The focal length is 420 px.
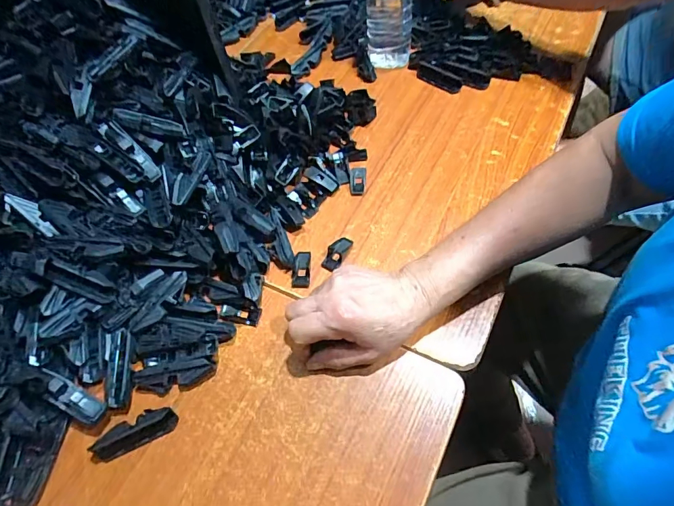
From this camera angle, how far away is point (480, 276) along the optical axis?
37.2cm

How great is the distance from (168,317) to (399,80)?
46.2 centimetres

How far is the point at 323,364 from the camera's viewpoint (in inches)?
14.92

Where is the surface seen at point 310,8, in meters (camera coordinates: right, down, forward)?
(-0.046, -0.430, 0.739)

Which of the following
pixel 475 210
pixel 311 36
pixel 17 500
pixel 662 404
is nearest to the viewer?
pixel 662 404

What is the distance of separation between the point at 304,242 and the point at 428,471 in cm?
25.3

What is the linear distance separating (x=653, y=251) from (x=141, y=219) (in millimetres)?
443

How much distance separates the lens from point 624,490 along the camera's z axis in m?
0.232

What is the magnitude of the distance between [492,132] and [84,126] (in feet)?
1.616

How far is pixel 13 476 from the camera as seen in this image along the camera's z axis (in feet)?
1.169

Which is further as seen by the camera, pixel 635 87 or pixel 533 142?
pixel 635 87

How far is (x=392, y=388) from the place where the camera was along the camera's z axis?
375 millimetres

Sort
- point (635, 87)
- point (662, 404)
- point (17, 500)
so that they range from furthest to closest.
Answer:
point (635, 87) → point (17, 500) → point (662, 404)

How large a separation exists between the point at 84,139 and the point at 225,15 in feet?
1.257

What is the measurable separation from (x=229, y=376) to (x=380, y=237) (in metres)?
0.211

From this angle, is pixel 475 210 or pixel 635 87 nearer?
pixel 475 210

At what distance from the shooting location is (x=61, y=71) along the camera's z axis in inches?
18.66

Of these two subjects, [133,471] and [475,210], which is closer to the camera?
[133,471]

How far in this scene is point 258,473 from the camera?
34.9 cm

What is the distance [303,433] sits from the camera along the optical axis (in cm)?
36.1

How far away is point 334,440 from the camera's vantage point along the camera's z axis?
35.5 centimetres

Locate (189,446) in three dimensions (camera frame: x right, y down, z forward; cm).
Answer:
(-12.9, 16.9, 36.8)

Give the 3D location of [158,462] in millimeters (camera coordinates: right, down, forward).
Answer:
(-155, 182, 364)
